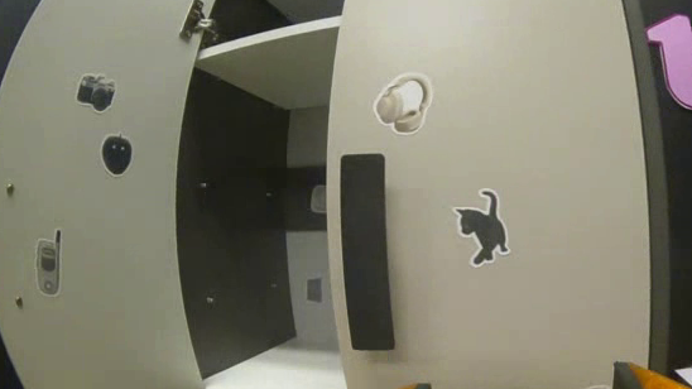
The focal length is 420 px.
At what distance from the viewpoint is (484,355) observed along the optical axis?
0.27 meters

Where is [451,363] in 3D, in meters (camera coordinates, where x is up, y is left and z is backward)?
(-0.144, -0.070, -0.272)

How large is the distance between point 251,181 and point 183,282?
9.30 inches

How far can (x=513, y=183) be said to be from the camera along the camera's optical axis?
0.28m

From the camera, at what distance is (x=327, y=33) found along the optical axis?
440 mm

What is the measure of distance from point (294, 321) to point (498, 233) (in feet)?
1.94

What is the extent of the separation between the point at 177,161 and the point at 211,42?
0.614 ft

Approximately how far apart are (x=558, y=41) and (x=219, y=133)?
48.0 cm

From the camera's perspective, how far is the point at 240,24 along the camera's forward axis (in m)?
0.58

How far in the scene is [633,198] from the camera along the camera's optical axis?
0.24 meters

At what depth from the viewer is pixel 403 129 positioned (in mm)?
311

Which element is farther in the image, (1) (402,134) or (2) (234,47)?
(2) (234,47)

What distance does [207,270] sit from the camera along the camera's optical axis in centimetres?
55.4

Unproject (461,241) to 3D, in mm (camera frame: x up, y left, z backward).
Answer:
(-39, -83, -282)

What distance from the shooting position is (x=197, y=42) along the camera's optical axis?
0.50 meters

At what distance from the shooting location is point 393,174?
308 millimetres

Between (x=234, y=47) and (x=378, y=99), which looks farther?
(x=234, y=47)

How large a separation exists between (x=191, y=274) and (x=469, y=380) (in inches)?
15.66

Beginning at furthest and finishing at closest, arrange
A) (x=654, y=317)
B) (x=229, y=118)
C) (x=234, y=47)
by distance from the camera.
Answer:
(x=229, y=118), (x=234, y=47), (x=654, y=317)

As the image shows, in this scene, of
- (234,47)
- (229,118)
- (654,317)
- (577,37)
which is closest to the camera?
(654,317)

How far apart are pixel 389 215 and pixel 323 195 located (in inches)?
18.72

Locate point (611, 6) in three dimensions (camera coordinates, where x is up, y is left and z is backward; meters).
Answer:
(0.200, -0.216, -0.268)

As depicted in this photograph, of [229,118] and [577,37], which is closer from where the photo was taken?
[577,37]
